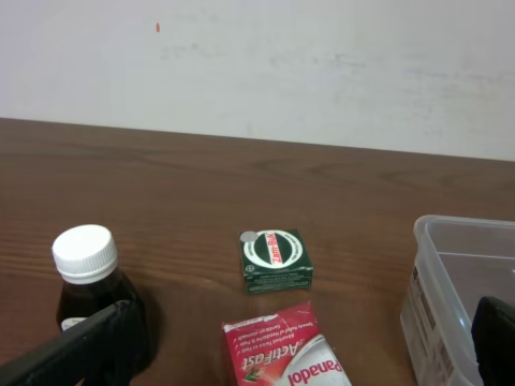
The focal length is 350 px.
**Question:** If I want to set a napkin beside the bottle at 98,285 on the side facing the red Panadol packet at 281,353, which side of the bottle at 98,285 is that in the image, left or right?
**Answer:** right

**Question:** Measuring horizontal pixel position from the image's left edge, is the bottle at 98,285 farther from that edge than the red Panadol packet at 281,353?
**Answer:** no

